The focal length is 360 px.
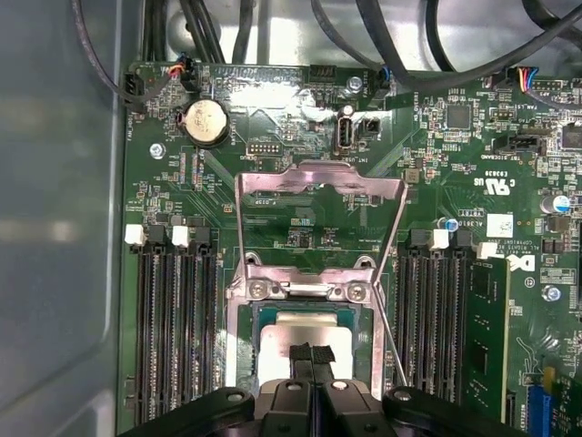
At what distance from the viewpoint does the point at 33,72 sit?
117 mm

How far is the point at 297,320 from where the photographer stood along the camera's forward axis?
0.17m

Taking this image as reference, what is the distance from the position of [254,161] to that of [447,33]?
4.99 inches

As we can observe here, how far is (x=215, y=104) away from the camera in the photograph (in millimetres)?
171

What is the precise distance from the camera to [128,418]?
175 mm

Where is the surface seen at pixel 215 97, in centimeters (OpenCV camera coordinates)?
(-3.7, -6.2, 17.7)

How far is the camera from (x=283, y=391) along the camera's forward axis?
0.11 metres

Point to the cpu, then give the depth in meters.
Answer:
(277, 332), 0.168 meters

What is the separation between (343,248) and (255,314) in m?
0.05

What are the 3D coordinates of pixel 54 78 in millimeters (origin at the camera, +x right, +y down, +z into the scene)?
(-85, -52, 127)

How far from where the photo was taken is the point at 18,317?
0.371 ft

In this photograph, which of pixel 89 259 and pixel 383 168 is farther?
pixel 383 168

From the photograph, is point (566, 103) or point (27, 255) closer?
point (27, 255)

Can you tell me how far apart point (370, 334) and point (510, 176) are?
106 millimetres

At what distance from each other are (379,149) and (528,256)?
0.302 feet

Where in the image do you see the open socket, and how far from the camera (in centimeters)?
[243, 365], 17.5 centimeters

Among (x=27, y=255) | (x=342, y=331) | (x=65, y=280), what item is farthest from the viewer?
(x=342, y=331)

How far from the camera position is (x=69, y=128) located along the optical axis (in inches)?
5.42

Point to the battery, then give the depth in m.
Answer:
(206, 119), 0.171 m

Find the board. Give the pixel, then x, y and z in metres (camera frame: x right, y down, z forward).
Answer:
(455, 182), at (0.082, -0.020, 0.178)

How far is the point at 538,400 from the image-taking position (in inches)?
6.80
